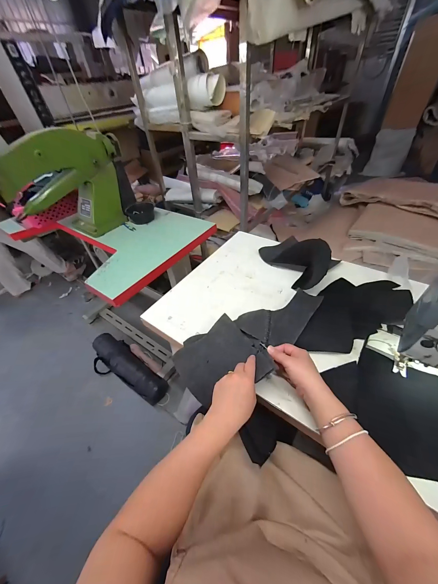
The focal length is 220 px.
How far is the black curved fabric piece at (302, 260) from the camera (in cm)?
66.1
